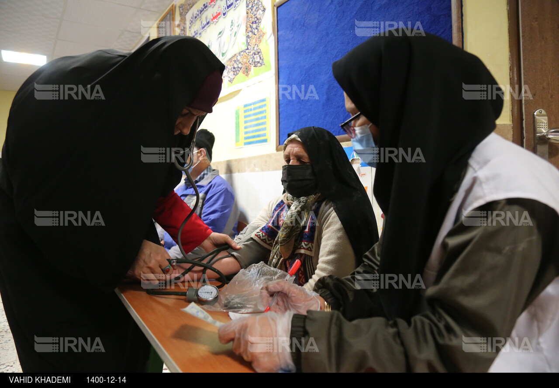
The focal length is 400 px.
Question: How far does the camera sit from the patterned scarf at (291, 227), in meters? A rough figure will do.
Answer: approx. 1.59 m

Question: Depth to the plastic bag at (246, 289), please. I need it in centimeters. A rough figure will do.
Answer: approx. 103 cm

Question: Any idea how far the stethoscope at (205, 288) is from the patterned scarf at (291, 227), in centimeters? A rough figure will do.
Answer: approx. 64 cm

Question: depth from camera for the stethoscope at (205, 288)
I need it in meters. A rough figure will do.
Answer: approx. 1.01 m

